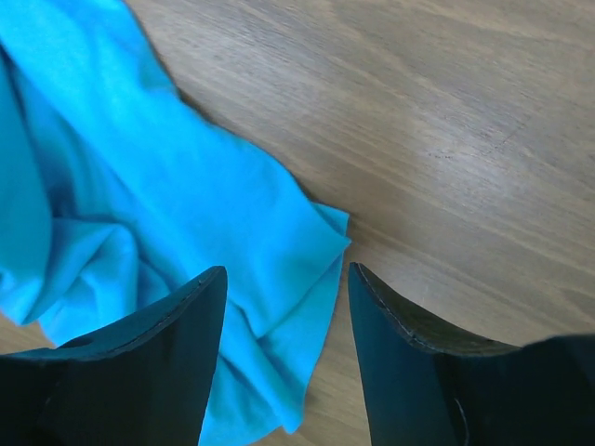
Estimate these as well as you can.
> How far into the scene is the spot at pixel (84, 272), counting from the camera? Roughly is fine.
19 centimeters
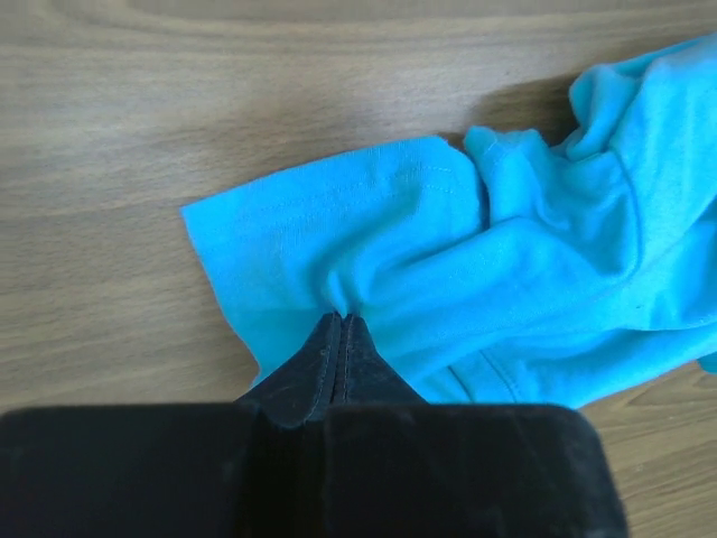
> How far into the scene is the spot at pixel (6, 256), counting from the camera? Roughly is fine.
15 centimeters
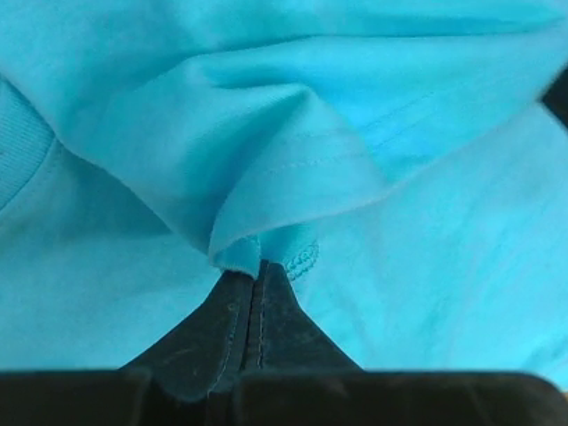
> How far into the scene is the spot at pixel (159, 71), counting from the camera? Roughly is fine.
15 centimeters
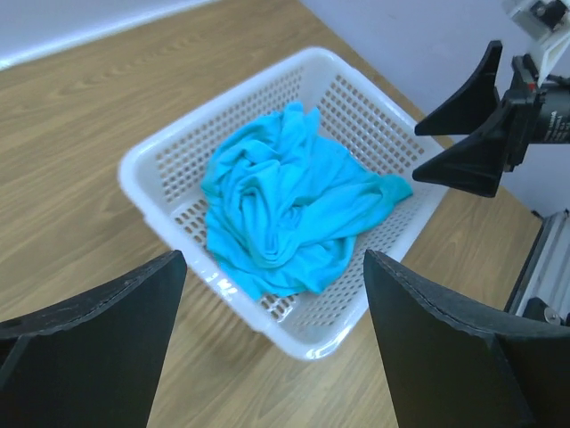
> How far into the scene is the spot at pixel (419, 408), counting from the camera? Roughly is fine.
9 centimeters
